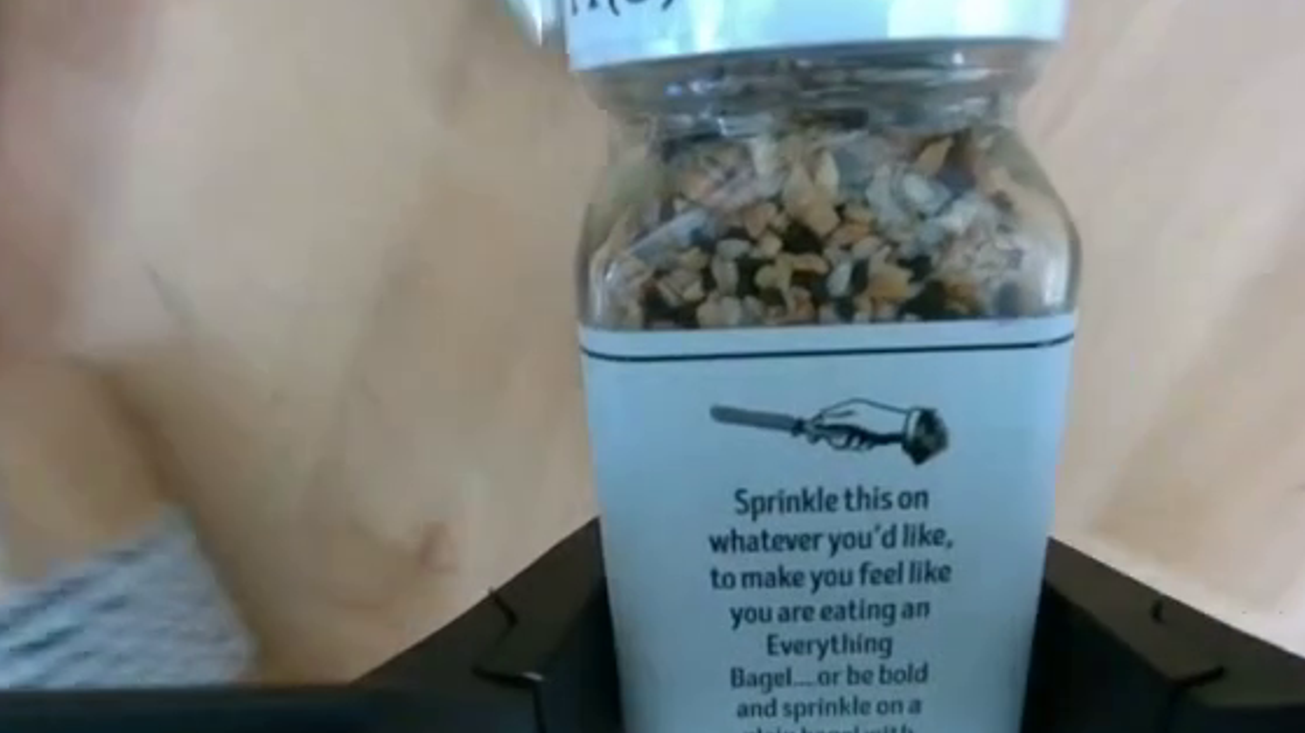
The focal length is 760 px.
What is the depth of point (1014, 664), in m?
0.072
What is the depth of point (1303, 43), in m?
0.127
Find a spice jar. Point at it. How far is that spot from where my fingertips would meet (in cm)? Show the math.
Where the fingertips would meet: pixel (794, 533), depth ≈ 10.9 cm
Spice jar: pixel (829, 243), depth ≈ 5.9 cm
Ahead = object depth - fingertip depth = 5.9 - 10.9 = -5.0 cm
Right of the fingertips ≈ -0.2 cm
Down from the fingertips ≈ -3.1 cm
Total distance = √(ahead² + right² + down²) = √((-5.0)² + (-0.2)² + (-3.1)²) = 5.9 cm
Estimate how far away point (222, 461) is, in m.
0.139
